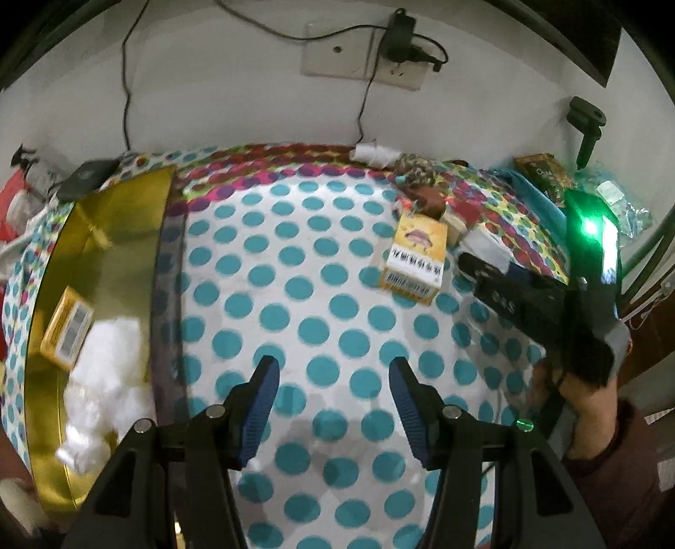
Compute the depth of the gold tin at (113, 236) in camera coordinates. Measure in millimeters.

216mm or so.

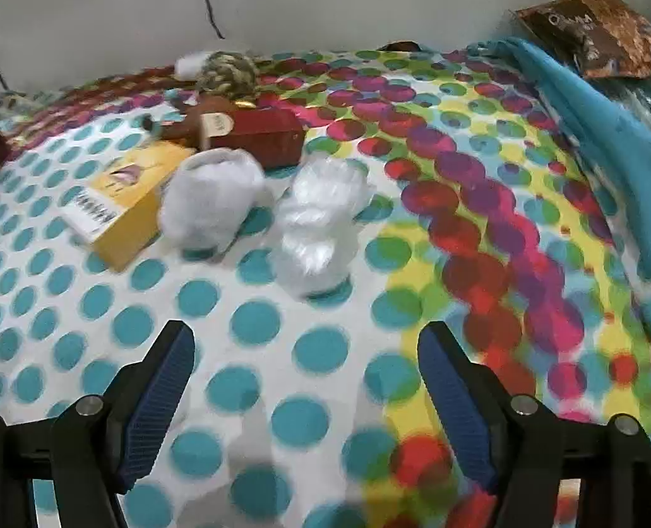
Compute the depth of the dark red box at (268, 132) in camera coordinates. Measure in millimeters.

220mm or so.

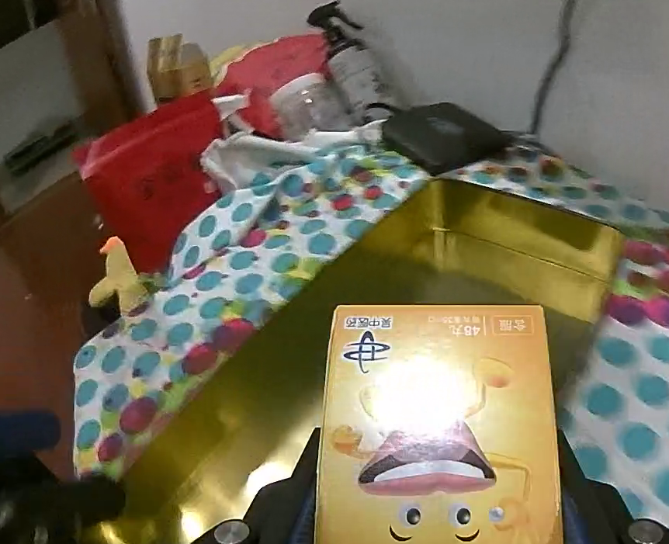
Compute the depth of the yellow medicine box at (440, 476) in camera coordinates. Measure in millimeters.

86mm or so.

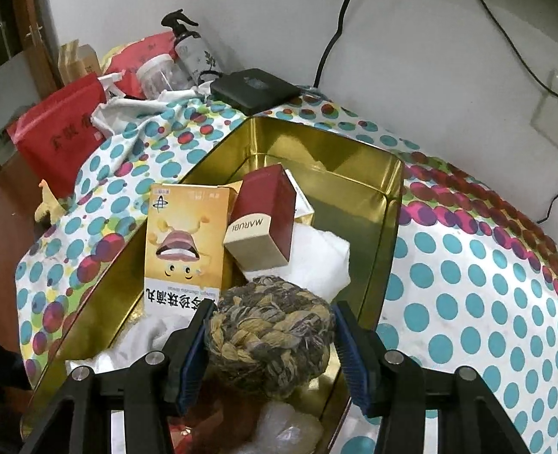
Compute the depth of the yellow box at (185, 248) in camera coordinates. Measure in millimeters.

142mm or so.

